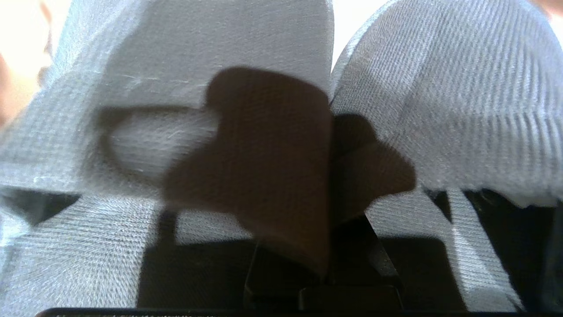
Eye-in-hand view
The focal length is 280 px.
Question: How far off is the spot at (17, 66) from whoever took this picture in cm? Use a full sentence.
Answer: In camera coordinates, the spot at (17, 66) has a depth of 41.6 centimeters.

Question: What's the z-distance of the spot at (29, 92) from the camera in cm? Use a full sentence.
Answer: The distance from the camera to the spot at (29, 92) is 42.5 centimeters.

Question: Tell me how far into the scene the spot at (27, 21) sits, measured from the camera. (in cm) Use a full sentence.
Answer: The distance from the camera to the spot at (27, 21) is 39.9 centimeters.

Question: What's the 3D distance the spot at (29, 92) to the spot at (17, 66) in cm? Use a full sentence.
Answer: The distance from the spot at (29, 92) to the spot at (17, 66) is 3.9 centimeters.

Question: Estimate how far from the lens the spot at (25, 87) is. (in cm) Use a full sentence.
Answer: The camera sees the spot at (25, 87) at a depth of 42.4 centimeters.

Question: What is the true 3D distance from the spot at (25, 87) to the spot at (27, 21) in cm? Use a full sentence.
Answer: The real-world distance between the spot at (25, 87) and the spot at (27, 21) is approximately 9.3 centimeters.

